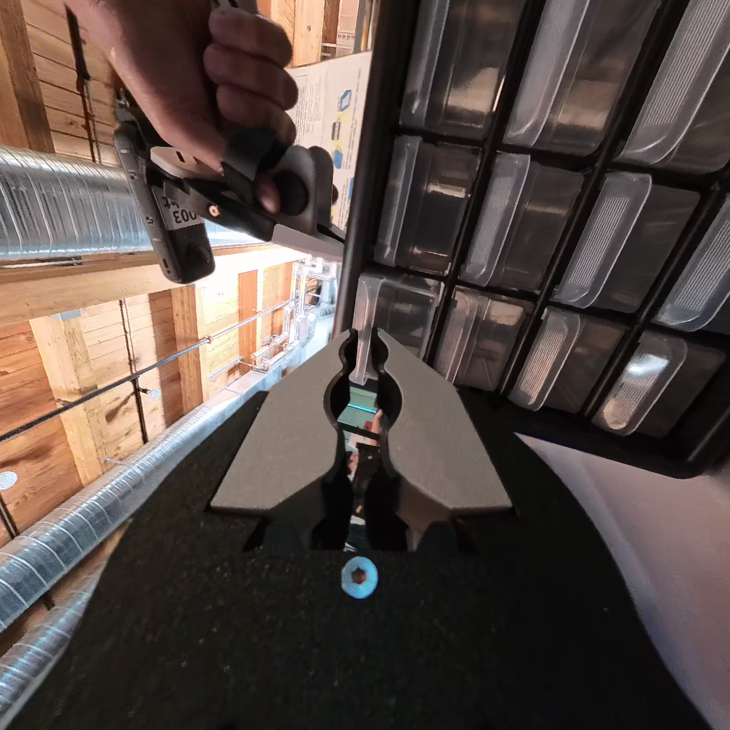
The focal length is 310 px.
Input: Compute the depth difference, the spot at x=116, y=457 minus the spot at x=538, y=318.
Output: 300.9 centimetres
Input: Compute the depth difference, the spot at x=113, y=219 minus the spot at x=716, y=24.
Output: 161.2 centimetres
Input: Compute the depth difference, the spot at x=316, y=102 minus the spot at x=545, y=496.
Output: 43.4 centimetres
Input: How far off is the spot at x=716, y=24 from the spot at x=316, y=102?
Output: 54.4 centimetres
Input: Tell me how far into the scene the spot at x=239, y=524 sits, measured from the camera.
Output: 6.1 centimetres
